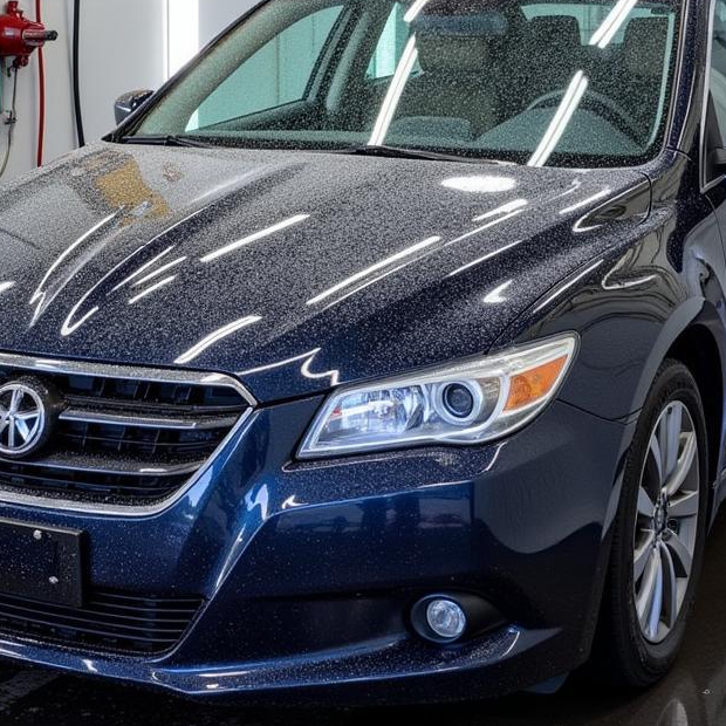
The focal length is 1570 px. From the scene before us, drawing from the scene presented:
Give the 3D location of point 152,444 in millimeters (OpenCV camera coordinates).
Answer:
(-319, 123, 2394)

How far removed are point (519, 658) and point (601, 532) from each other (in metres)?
0.24

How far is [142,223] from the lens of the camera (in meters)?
2.87

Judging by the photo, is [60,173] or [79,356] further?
[60,173]

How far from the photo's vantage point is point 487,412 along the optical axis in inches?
93.9

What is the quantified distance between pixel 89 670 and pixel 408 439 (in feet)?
2.02

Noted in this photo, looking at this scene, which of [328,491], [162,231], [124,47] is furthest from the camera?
[124,47]

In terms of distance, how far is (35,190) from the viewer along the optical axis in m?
3.20

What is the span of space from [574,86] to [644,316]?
29.1 inches

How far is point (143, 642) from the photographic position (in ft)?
8.02

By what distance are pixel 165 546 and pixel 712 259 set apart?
1326 mm

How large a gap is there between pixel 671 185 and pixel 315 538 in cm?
114

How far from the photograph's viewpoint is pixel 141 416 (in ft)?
7.85

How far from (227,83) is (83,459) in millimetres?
1522

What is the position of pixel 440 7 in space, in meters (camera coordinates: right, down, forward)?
(0.18, -0.81, 3.56)

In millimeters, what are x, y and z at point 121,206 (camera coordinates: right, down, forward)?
(-463, -299, 2993)

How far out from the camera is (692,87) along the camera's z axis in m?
3.20

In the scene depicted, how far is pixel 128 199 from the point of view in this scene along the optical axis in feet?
9.97

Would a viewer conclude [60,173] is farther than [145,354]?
Yes

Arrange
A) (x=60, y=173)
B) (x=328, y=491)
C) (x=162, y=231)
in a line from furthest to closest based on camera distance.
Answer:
(x=60, y=173) → (x=162, y=231) → (x=328, y=491)

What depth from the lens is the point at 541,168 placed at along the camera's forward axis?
309cm

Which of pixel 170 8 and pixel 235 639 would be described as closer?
pixel 235 639

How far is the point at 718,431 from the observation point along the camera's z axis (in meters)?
3.23
